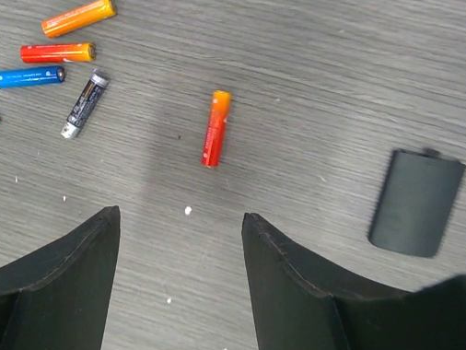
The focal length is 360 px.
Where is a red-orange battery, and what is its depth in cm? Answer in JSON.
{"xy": [220, 102], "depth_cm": 19.9}
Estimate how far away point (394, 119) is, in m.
0.197
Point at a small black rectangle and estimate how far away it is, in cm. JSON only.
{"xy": [419, 192], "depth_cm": 19.7}
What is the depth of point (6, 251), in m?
0.242
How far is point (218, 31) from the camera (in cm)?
20.2
